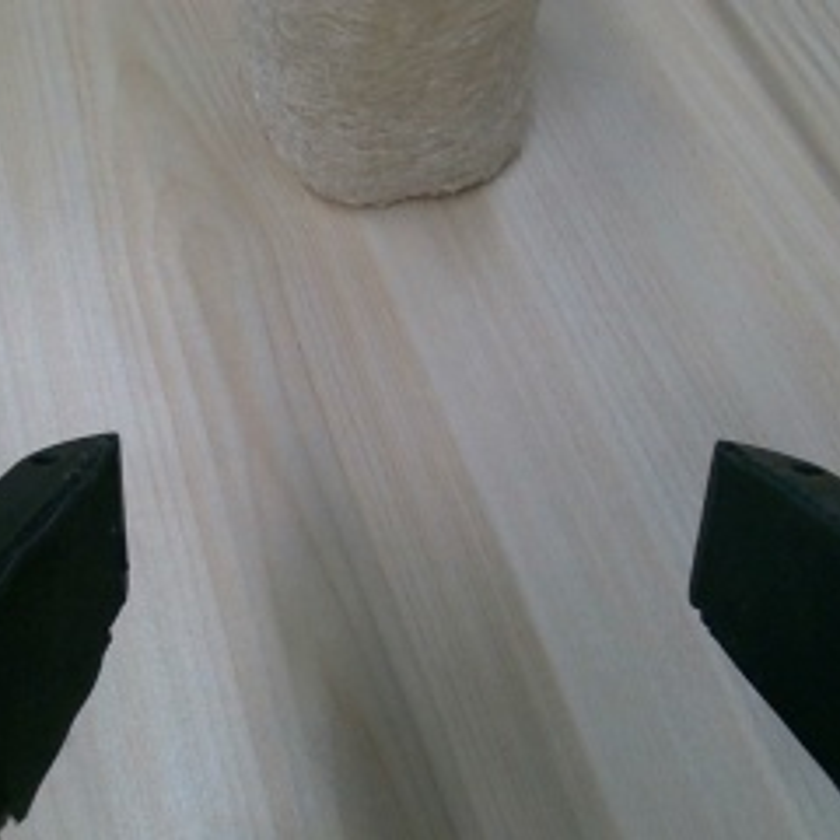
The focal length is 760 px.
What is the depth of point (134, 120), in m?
0.18
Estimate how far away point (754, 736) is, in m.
0.14
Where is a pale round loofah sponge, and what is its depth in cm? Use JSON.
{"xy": [390, 78], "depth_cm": 13.7}
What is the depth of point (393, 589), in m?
0.15
